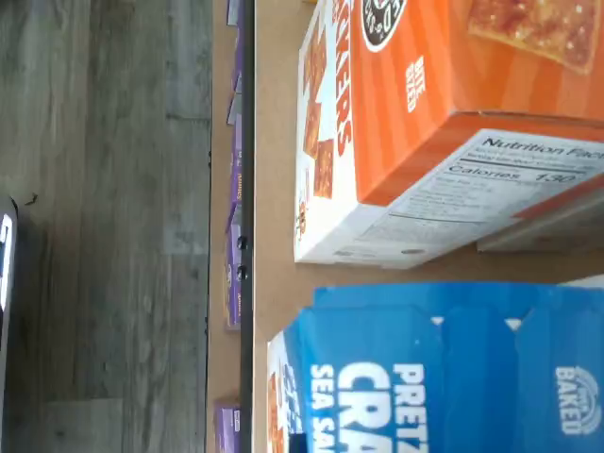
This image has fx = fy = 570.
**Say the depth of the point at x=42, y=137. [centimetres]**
approximately 103.2 centimetres

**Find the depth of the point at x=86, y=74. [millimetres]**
approximately 1074 millimetres

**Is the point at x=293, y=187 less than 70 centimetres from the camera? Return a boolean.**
true

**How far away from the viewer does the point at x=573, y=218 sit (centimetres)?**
approximately 28.0 centimetres

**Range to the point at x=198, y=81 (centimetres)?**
approximately 111.7 centimetres

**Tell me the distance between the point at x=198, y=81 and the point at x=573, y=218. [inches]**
approximately 37.5 inches

